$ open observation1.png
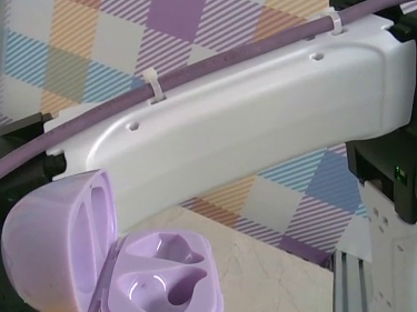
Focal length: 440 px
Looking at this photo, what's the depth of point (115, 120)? 20.0 centimeters
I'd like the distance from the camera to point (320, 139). 22.9 centimeters
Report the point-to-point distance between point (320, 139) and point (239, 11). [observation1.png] 51.8 centimeters
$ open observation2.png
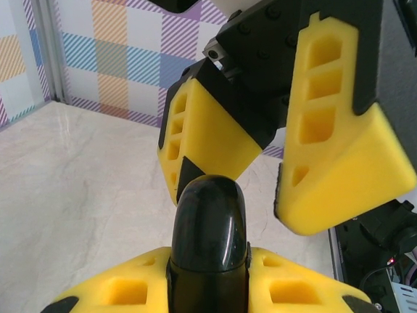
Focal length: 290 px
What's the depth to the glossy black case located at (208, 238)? 6.8 centimeters
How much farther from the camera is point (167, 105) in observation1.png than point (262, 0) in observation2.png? 7.9 centimeters
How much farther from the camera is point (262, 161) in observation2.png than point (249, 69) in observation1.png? 45.5 centimeters
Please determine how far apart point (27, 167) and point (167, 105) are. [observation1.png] 6.9 centimeters
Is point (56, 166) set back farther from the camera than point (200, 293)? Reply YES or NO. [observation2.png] YES
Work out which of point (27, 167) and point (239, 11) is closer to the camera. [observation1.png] Point (27, 167)
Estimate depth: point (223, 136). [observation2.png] 14.2 centimeters
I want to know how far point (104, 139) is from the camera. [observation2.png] 64.9 centimeters
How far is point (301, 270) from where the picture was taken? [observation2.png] 7.2 centimeters
